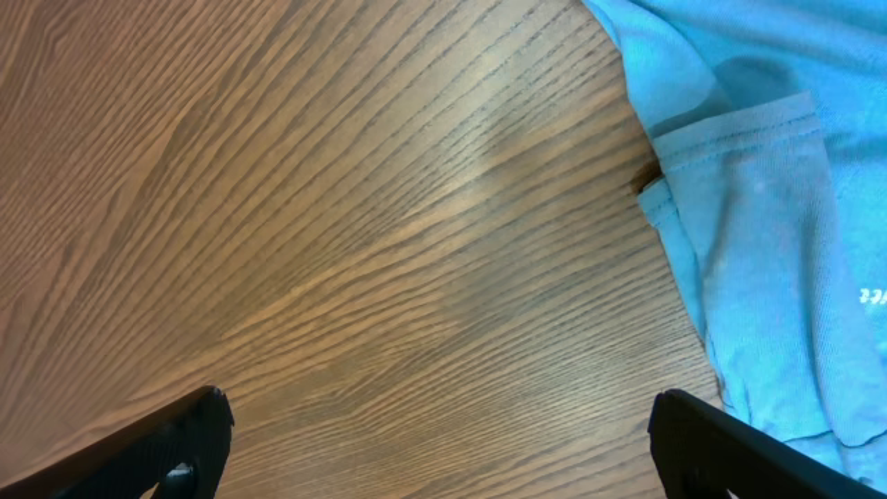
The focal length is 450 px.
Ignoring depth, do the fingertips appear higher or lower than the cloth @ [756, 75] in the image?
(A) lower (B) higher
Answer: (A)
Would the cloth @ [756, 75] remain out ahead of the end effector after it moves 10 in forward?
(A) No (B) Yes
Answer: (A)
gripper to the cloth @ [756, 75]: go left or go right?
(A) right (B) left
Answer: (A)
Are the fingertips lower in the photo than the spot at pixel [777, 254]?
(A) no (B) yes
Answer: (B)
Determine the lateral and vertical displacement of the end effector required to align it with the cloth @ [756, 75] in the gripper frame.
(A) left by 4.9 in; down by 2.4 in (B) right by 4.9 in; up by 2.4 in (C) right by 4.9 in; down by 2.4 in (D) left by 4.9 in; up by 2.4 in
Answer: (B)
